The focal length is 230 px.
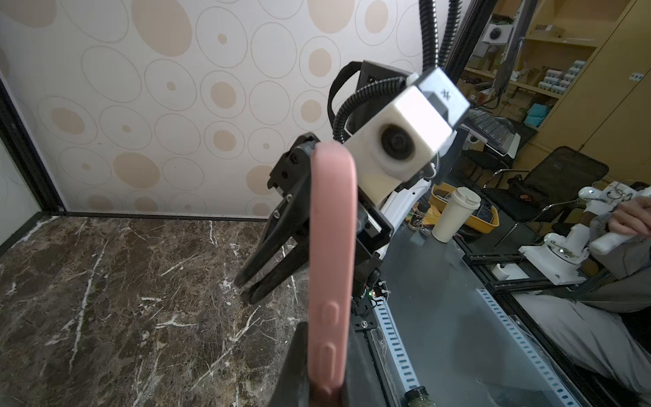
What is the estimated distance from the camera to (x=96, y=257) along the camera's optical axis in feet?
1.674

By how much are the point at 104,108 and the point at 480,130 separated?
3.067ft

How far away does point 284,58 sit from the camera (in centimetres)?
54.5

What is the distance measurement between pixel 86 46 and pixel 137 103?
114mm

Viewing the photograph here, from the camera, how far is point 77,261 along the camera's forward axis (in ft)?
1.626

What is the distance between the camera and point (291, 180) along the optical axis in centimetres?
18.0

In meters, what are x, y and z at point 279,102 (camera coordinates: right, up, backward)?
(-0.114, 0.249, -0.600)

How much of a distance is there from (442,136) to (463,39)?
67.1 centimetres

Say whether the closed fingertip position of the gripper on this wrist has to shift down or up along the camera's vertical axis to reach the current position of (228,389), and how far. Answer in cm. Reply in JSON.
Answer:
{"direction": "down", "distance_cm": 24.7}

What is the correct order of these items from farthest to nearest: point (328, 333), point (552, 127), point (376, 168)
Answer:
1. point (552, 127)
2. point (376, 168)
3. point (328, 333)

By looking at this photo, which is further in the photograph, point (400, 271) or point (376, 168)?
point (400, 271)

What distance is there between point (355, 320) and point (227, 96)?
592mm

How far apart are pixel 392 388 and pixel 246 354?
293 millimetres

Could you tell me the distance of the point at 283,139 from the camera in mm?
659

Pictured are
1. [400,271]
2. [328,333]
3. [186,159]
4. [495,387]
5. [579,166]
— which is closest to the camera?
[328,333]

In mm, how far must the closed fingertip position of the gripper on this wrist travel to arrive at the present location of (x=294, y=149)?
116

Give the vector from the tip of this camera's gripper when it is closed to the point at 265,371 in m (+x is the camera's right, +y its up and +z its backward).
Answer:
(-0.105, -0.240, -0.329)

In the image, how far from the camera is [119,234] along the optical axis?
1.864 feet

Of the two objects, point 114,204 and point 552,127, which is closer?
point 114,204

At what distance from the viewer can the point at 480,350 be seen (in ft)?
1.822

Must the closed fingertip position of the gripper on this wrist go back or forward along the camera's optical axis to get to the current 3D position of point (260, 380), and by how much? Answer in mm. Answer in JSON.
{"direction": "forward", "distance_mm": 318}

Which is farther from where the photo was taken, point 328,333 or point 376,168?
point 376,168

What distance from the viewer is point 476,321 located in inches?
24.30

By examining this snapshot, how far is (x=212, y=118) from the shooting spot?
23.11 inches

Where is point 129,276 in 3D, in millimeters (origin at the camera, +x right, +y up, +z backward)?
(-421, -149, -496)

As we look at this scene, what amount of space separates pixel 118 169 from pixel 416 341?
0.865 metres

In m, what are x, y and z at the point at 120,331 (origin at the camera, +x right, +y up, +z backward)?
(-0.373, -0.219, -0.419)
